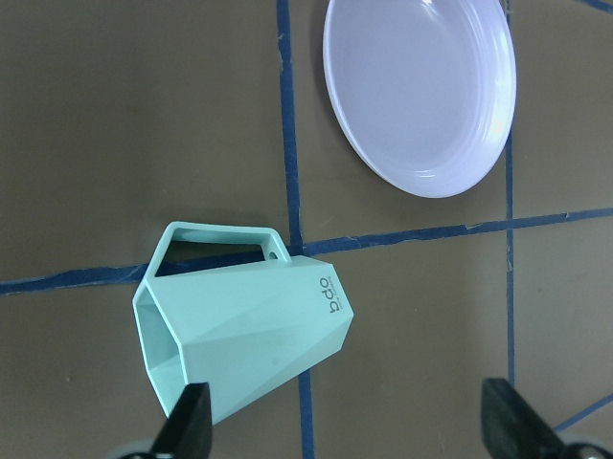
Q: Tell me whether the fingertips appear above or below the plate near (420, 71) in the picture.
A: below
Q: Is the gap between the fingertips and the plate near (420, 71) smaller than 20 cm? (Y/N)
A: N
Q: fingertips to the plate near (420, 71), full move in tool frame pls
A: 7.6 cm right; 16.4 cm up; 22.3 cm forward
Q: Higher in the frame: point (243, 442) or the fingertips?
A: the fingertips
